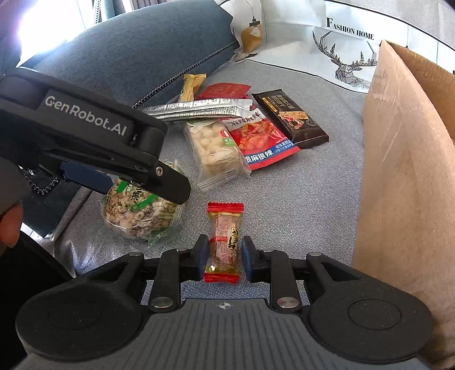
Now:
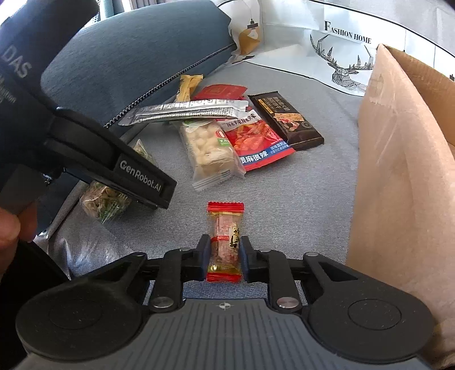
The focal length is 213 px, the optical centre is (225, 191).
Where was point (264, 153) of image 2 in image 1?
[270, 152]
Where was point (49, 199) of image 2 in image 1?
[55, 201]
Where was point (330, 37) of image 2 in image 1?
[332, 34]
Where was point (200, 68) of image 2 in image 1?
[203, 67]
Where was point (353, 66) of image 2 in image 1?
[356, 62]
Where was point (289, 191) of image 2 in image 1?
[294, 190]
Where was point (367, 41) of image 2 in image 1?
[370, 37]
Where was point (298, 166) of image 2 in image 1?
[303, 165]
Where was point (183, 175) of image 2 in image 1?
[189, 175]
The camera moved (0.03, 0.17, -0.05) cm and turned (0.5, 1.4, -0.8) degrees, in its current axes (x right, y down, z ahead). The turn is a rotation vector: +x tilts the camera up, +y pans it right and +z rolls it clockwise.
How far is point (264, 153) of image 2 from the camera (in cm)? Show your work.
Same point in image 1: (270, 152)
Lens distortion: small
Without the rotation = (270, 152) rotated by (-0.5, -1.4, 0.8) degrees = (265, 155)
Disparity in y = 155 − 153 = 2 px, too small to triangulate
Depth by eye ≈ 22.6 cm
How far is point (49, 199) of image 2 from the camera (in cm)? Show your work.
Same point in image 1: (55, 201)
Lens distortion: too large to triangulate
Depth by eye ≈ 18.0 cm
